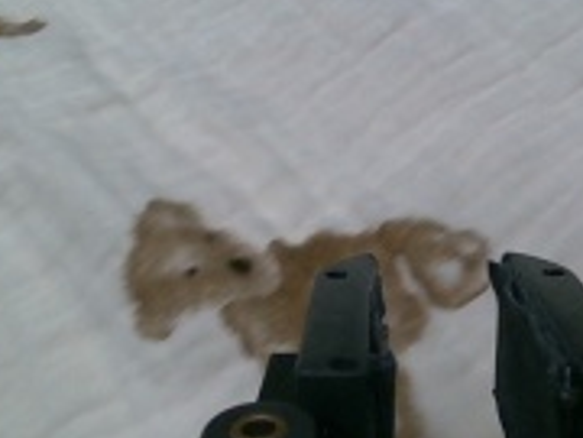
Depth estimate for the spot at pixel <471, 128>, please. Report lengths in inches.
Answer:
6.7 in.
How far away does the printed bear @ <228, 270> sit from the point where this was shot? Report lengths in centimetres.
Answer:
15.9 cm.
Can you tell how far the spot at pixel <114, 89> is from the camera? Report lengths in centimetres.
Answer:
19.8 cm.
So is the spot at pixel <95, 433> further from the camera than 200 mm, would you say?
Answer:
No.
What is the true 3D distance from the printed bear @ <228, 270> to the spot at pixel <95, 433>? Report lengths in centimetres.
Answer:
4.3 cm.
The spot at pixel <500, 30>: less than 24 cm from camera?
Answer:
Yes.
